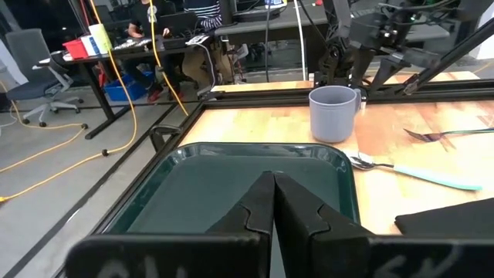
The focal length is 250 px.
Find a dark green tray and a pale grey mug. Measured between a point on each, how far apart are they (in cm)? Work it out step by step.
Dark green tray: pixel (204, 174), depth ≈ 46.3 cm
Pale grey mug: pixel (328, 116), depth ≈ 46.2 cm
Difference across the image ≈ 25.2 cm
Depth difference = 46.3 − 46.2 = 0.1 cm
Total distance = √(difference across the image² + depth difference²) = √(25.2² + 0.1²) = 25.2 cm
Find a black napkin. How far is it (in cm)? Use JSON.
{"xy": [465, 219], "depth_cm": 31.2}
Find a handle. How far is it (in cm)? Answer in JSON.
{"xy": [441, 178], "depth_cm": 37.8}
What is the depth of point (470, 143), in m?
0.437
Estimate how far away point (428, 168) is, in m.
0.404
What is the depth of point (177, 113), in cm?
265.5
